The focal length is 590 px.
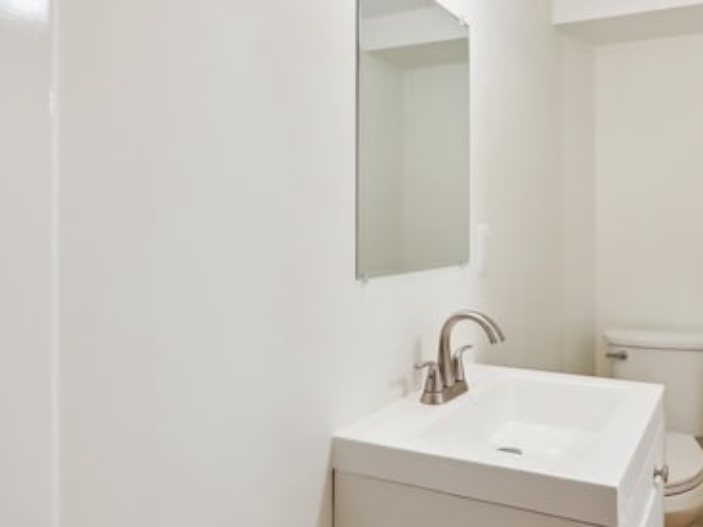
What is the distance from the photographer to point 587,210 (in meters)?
2.56

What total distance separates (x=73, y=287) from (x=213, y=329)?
0.76 ft

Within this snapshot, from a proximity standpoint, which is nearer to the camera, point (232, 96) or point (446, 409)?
point (232, 96)

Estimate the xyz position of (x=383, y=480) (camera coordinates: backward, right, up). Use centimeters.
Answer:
(-114, 7, -40)

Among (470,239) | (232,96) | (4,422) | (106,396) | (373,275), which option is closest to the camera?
(4,422)

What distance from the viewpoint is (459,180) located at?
5.41 ft

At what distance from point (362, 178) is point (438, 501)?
657 millimetres

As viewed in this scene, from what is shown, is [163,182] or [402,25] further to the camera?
[402,25]

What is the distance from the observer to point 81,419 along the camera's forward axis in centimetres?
77

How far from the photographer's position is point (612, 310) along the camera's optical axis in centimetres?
259

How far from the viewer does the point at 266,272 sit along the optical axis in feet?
3.40

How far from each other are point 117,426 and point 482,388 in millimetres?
920

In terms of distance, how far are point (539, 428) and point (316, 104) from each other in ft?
3.12

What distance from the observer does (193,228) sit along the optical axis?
0.89 m

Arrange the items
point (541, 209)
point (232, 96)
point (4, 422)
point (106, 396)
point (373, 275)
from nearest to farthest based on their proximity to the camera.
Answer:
point (4, 422) < point (106, 396) < point (232, 96) < point (373, 275) < point (541, 209)

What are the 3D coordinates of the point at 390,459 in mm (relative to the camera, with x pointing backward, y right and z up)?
(-1120, 79, -358)

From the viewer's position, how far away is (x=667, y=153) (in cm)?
241

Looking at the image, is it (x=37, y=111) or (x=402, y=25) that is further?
(x=402, y=25)

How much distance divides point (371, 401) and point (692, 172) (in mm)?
1909

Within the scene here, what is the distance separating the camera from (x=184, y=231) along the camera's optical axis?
0.88 metres

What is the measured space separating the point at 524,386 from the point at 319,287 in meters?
0.68

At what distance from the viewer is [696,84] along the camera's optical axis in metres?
2.33

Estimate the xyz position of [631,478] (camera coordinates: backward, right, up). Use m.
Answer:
(-0.99, 0.49, -0.37)
